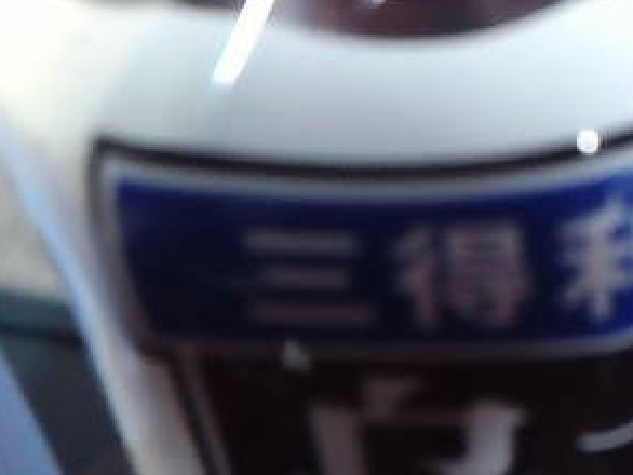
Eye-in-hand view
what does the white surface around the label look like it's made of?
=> it looks like smooth, glossy plastic.
Depth to the bottle @ (439, 109), please. Report lengths in centimeters.
=> approximately 5.3 centimeters
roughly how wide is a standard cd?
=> about 12 cm
Could you figure out which of the spot at (42, 258) and the spot at (139, 7) is farther away?
=> the spot at (42, 258)
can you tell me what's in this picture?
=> it's a blurry close-up of a shiny white, curved surface with a dark label that has a blue band with pale chinese characters across its top.
What's the extra depth of the spot at (113, 5) beyond the spot at (593, 324)? Report lengths in centimeters.
=> approximately 2.4 centimeters
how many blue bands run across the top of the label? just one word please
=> one
Need the closer of the spot at (431, 3) and the spot at (433, 197) to the camera.
=> the spot at (433, 197)
